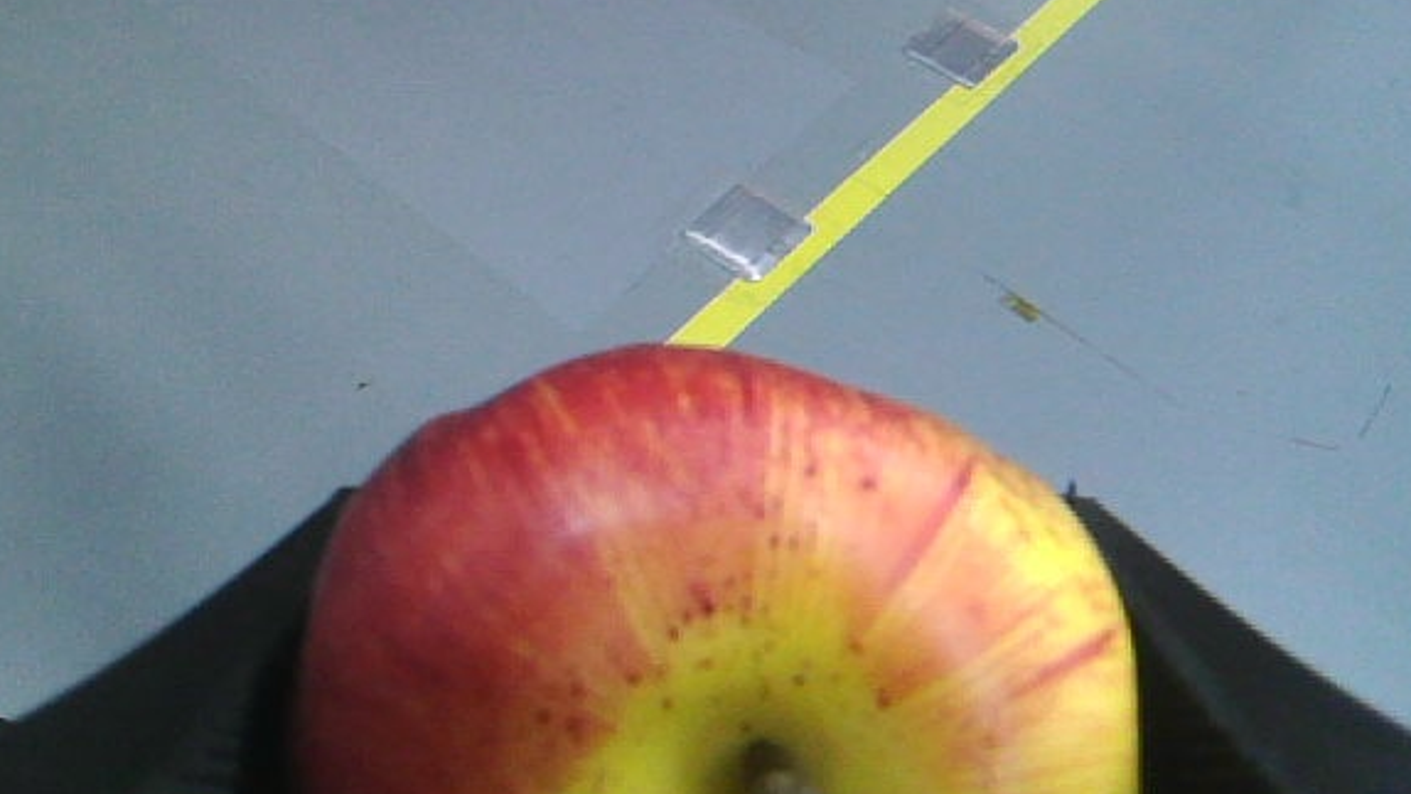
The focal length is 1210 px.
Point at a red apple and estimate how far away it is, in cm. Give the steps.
Location: (684, 623)
Edges: (308, 625), (1124, 625)
Span in pixels = 1124 - 308 = 816 px
True span ≈ 6.2 cm
Depth = focal length × true span / span in pixels = 1210 × 6.2 / 816 = 9.2 cm
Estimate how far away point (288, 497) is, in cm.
125.6
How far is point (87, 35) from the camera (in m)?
1.720
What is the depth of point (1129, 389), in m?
1.326
